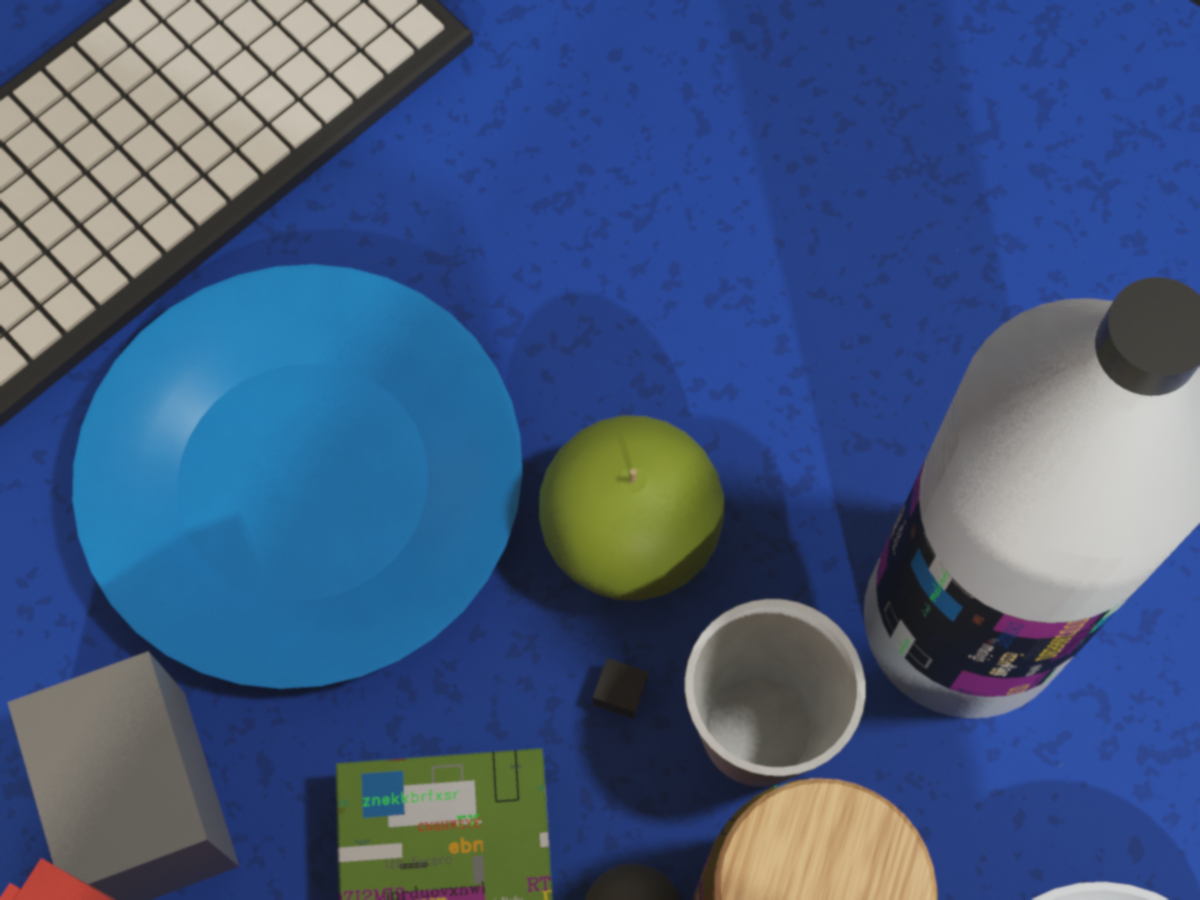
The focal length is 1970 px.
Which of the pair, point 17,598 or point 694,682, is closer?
point 694,682

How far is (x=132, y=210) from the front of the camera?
891mm

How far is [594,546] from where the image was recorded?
31.15 inches

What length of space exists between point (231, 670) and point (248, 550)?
58 mm

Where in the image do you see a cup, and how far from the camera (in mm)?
(773, 691), 828 mm

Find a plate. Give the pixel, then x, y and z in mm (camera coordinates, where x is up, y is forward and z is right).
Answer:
[297,476], at (-12, 861, -132)

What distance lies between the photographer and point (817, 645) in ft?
2.554

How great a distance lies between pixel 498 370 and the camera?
2.896 feet

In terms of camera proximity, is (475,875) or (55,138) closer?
(475,875)

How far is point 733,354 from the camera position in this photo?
2.905 feet

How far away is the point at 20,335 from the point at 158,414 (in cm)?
7.2

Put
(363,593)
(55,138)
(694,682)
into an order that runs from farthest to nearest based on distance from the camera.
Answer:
(55,138) → (363,593) → (694,682)

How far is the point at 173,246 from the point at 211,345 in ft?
0.169

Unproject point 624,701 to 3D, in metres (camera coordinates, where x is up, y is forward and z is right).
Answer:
(-0.104, 0.816, 0.010)

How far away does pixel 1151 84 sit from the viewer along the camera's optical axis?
933 millimetres

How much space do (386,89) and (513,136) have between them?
0.063 meters

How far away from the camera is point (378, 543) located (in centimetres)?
85.1

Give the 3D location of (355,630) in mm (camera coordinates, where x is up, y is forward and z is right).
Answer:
(-76, 829, -103)

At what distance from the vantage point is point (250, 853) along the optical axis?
0.809 m
